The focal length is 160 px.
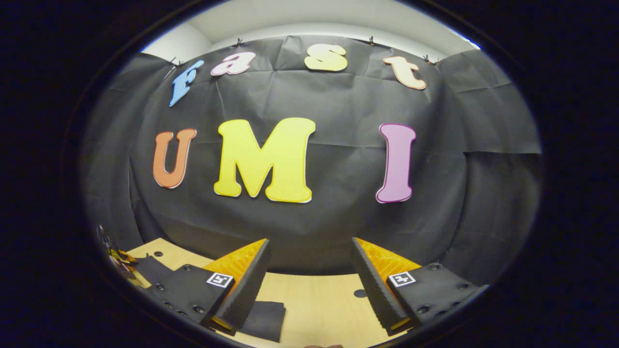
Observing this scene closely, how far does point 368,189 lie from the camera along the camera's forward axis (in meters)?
0.53

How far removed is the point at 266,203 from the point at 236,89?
594mm

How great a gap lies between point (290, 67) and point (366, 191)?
2.384 ft

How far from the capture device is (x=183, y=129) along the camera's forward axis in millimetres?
538

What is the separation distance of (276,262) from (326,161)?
52.2 centimetres

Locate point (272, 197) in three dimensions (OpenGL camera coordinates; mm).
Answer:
(-137, -82, -537)

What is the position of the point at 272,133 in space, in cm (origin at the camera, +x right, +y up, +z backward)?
(-14.1, 18.6, -53.6)

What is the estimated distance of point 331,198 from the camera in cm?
53.4

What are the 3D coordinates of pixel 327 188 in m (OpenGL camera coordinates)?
(0.060, -0.041, -0.533)

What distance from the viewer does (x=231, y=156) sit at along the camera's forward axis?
1.754 ft

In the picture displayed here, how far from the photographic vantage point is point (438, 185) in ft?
1.75

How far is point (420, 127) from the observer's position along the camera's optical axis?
0.51 metres

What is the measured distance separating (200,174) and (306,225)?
50.0cm

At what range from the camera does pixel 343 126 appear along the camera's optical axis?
544mm

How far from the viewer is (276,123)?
54.2cm

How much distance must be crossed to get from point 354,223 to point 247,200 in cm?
41.3

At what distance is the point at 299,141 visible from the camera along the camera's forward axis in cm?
53.5

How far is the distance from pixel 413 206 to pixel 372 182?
0.794ft
